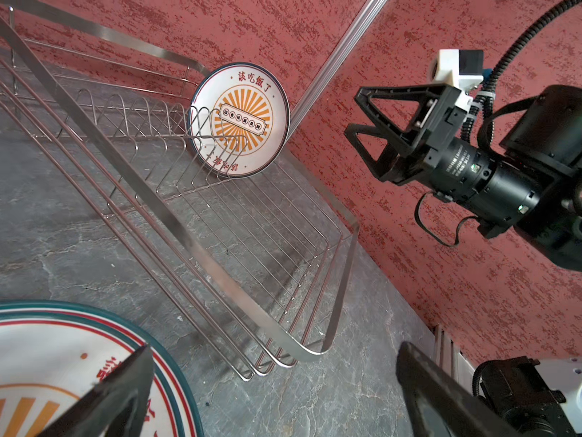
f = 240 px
Seen from the camera, the point at 548,229 lies at a depth of 25 cm.
Seen from the camera, the point at 106,278 lies at a depth of 21 cm.
Seen from the camera, the point at 0,160 lies at a depth of 22 cm.
Seen from the camera, the point at 68,263 lies at a depth of 20 cm.
Seen from the camera, the point at 459,172 lies at a depth of 26 cm.
Seen from the camera, the point at 442,221 lies at a depth of 68 cm.
From where the picture was taken, the point at 402,339 is about 51 cm away.
The vector from the point at 0,160 to the point at 68,263 has a length of 12 cm.
